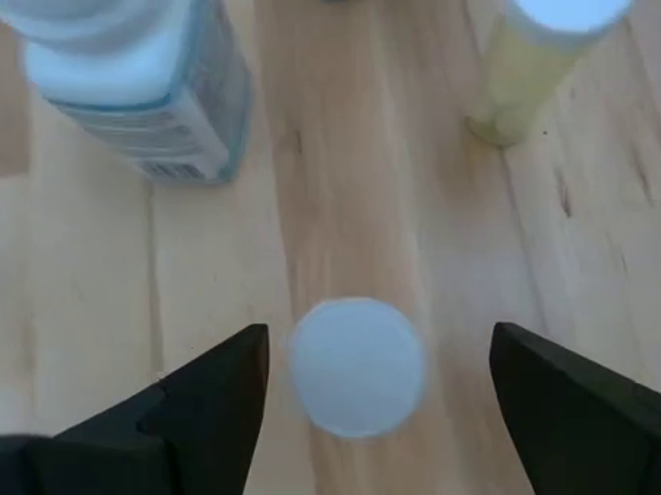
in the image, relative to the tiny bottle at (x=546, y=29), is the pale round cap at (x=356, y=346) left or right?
Left
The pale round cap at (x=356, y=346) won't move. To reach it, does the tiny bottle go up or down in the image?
Down
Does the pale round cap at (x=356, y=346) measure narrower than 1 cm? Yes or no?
No
